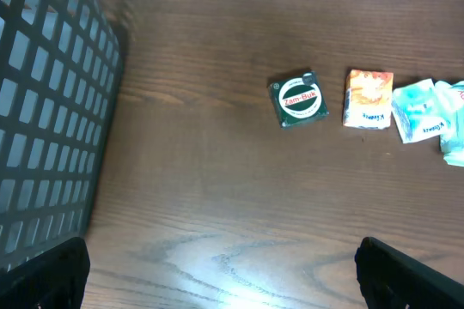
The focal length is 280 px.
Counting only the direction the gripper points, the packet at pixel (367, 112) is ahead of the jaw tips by 11.0 in.
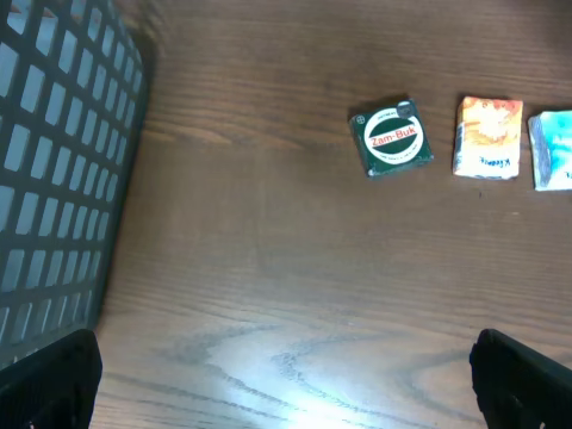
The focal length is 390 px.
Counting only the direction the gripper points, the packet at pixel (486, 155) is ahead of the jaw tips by 11.0 in.
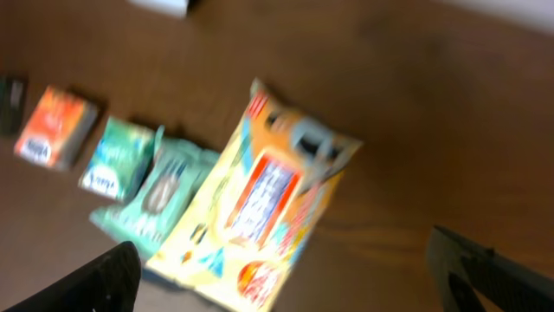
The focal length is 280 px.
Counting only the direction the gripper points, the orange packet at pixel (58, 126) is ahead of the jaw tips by 7.9 in.
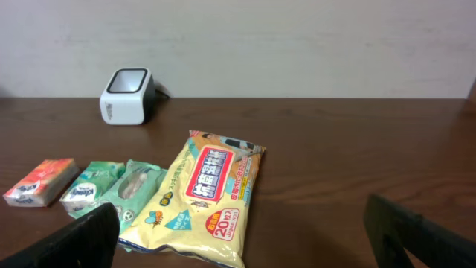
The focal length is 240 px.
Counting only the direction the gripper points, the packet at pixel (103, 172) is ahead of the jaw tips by 7.7 in.
